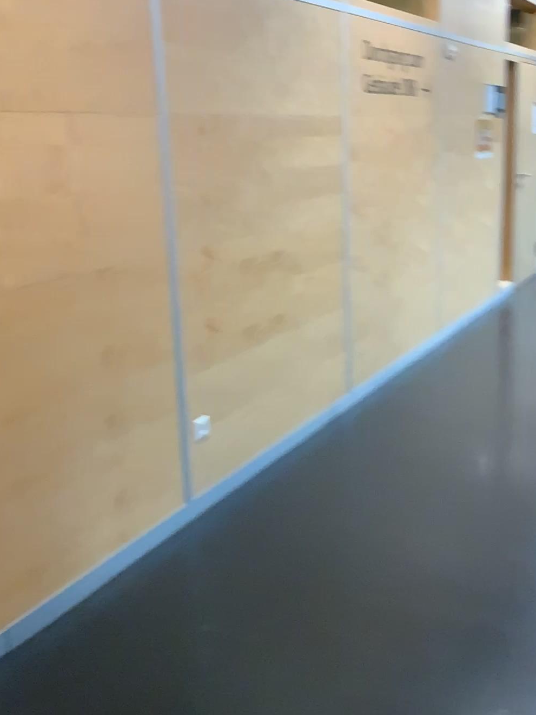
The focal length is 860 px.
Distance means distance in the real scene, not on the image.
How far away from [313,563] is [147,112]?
5.53 feet

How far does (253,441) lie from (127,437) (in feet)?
3.20

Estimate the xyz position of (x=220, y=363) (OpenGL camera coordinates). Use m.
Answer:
(-0.20, -0.03, -3.66)

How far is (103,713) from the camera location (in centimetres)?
224

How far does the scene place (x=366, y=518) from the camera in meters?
3.34

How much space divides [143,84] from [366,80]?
2273mm

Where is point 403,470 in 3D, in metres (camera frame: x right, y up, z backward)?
(0.59, -0.49, -3.82)

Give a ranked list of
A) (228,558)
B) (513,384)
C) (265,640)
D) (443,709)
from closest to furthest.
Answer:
1. (443,709)
2. (265,640)
3. (228,558)
4. (513,384)

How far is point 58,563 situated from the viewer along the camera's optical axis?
9.17ft

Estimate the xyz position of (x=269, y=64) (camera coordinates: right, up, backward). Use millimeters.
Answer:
(6, 1322, -3871)

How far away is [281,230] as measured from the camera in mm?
4078

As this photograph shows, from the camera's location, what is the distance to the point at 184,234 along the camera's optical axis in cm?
332

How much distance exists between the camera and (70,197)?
107 inches

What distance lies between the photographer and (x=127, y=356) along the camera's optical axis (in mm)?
3061

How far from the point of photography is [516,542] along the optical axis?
3076 millimetres

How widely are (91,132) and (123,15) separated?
0.45 meters

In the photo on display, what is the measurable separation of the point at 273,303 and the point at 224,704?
2.15 meters

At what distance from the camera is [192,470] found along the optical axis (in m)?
3.52

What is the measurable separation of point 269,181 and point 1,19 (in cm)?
172

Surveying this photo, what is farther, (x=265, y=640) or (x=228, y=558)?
(x=228, y=558)

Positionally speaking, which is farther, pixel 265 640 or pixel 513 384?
pixel 513 384

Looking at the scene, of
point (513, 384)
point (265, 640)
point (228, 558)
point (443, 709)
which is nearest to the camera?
point (443, 709)
